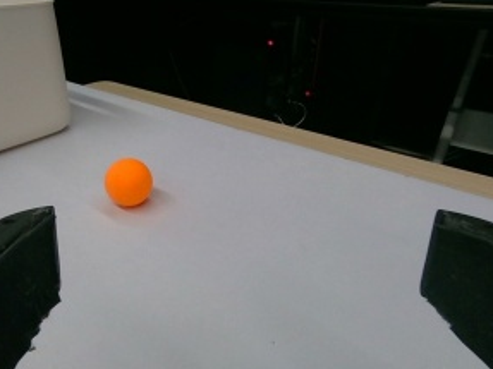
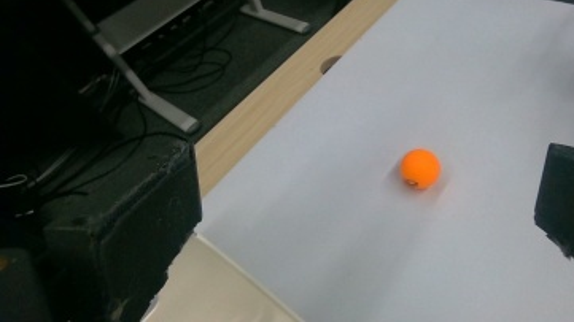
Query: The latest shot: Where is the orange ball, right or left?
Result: right
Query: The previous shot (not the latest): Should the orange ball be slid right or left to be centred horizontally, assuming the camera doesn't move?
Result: right
